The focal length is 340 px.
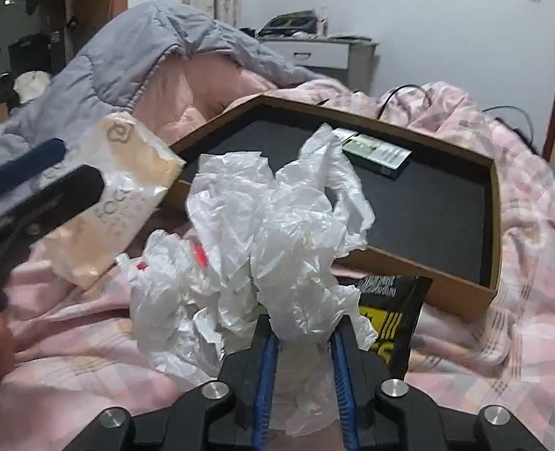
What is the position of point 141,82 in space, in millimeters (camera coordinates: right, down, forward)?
(-223, -233, 484)

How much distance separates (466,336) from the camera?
7.61 inches

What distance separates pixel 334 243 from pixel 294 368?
0.05 metres

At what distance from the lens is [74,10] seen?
4.977 feet

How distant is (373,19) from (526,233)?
6.625ft

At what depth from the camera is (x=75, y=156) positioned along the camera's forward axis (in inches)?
8.81

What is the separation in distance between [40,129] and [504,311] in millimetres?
634

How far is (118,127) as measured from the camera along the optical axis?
23.7cm

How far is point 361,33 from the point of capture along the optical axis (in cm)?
189.2

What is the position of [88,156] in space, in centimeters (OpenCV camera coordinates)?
(-14.4, -5.4, 22.5)

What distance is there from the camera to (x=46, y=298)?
0.22 metres

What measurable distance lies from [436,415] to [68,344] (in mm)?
212

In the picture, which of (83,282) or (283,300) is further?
(83,282)

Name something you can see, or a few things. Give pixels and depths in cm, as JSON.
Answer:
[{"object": "crumpled white plastic bag", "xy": [265, 252], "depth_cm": 10.5}, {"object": "pink checked bedspread", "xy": [496, 339], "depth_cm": 20.6}]

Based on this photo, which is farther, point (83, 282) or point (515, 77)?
point (515, 77)

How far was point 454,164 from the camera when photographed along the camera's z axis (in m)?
0.34

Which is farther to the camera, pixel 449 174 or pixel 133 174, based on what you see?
pixel 449 174

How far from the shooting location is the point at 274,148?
0.37 meters
